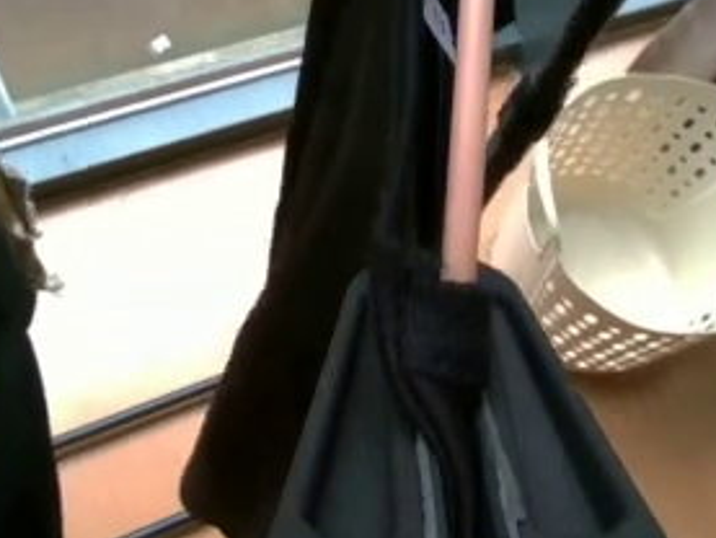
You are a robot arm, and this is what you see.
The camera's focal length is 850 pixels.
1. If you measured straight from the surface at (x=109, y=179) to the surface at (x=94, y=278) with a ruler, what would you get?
approx 0.17 meters
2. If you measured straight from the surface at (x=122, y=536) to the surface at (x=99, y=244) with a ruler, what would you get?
approx 0.45 meters
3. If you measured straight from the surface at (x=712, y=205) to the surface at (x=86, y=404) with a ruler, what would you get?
approx 0.97 meters
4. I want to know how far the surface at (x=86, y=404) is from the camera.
It's roughly 1.19 meters from the lens.
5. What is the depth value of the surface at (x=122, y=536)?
The surface at (x=122, y=536) sits about 1.11 meters away.
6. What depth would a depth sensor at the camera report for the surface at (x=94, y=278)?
Maybe 1.27 meters.
